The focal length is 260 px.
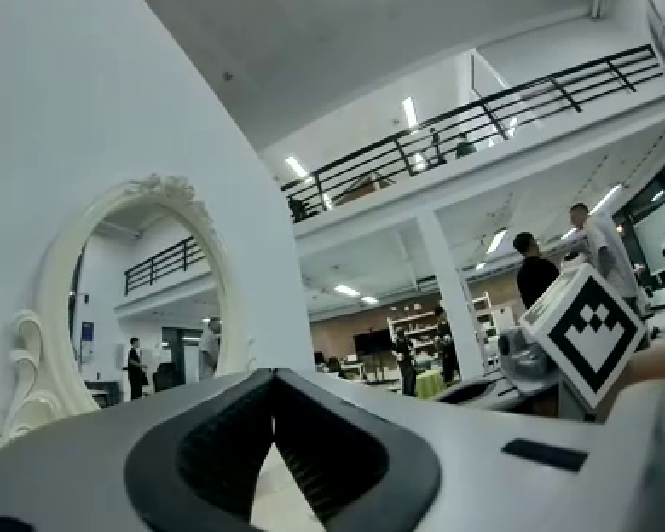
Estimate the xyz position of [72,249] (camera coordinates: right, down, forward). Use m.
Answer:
(-0.439, -0.020, 0.301)

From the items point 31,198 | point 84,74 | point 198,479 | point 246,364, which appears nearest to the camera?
point 198,479

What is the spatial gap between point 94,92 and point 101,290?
0.46m

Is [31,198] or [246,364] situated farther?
[246,364]

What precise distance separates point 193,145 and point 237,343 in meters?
0.61

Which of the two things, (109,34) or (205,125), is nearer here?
(109,34)

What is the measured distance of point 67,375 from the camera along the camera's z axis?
259 millimetres

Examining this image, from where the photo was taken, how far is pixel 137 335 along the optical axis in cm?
42.0

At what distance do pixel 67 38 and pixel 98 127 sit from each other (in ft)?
0.88

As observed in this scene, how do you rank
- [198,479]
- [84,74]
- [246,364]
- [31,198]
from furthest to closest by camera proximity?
1. [246,364]
2. [84,74]
3. [31,198]
4. [198,479]

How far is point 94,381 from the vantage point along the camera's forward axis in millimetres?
304

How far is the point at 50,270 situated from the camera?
0.26 m

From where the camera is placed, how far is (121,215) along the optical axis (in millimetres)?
411

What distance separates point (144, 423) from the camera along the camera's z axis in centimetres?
5.5

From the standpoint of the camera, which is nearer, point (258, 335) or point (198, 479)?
point (198, 479)

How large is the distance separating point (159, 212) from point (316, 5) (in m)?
2.40

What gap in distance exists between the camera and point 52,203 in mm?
271

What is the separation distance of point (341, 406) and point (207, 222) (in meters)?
0.69

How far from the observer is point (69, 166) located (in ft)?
0.98

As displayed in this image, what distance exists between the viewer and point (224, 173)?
790 millimetres

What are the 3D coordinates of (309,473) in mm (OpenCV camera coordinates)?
(-5, 77, 83)

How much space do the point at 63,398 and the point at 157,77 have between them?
0.85 meters

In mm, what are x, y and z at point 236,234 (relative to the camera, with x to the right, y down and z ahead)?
(-306, -100, 778)
